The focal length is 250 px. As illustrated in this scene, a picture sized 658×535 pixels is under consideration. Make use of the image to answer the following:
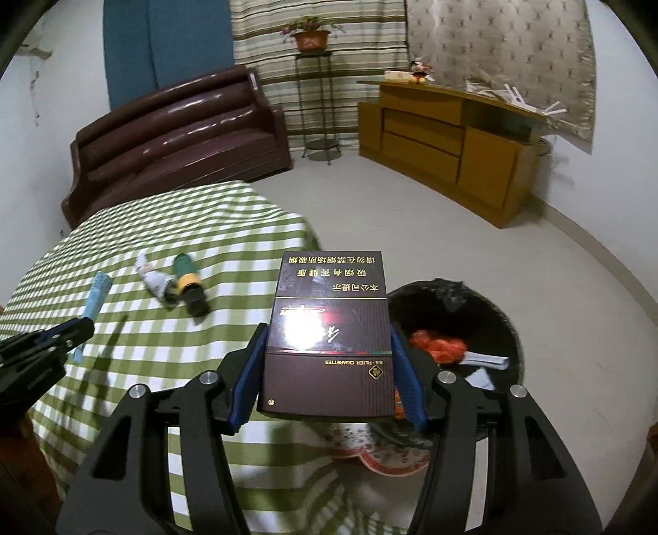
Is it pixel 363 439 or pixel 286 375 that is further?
pixel 363 439

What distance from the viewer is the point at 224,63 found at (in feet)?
5.483

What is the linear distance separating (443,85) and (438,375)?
215.7 centimetres

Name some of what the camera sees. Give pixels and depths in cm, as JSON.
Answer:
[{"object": "tube", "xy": [189, 284], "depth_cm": 18.9}, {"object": "wooden cabinet", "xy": [444, 140], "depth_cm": 125.2}, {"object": "dark cigarette box", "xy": [329, 329], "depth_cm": 10.6}, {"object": "wrapper", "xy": [154, 280], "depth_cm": 20.2}, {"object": "plant stand", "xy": [315, 95], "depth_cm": 181.3}, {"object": "black trash bin", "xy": [485, 313], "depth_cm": 30.6}]

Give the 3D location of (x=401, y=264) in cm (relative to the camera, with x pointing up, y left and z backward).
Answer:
(0.3, -31.3, -106.6)

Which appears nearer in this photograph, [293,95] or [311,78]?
[311,78]

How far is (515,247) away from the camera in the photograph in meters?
1.073

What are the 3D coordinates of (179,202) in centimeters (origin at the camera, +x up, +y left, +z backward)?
(11.7, 28.2, -40.9)

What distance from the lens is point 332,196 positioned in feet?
5.087

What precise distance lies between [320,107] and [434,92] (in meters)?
1.112

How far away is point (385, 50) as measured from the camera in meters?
1.588

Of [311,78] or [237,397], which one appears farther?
[311,78]

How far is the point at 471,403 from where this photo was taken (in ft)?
0.195

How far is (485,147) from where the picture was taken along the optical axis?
1.035 m

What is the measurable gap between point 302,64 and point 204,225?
2071mm

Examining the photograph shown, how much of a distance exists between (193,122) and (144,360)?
2309mm

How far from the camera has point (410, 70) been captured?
1.463 meters

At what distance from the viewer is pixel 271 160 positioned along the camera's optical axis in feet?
5.946
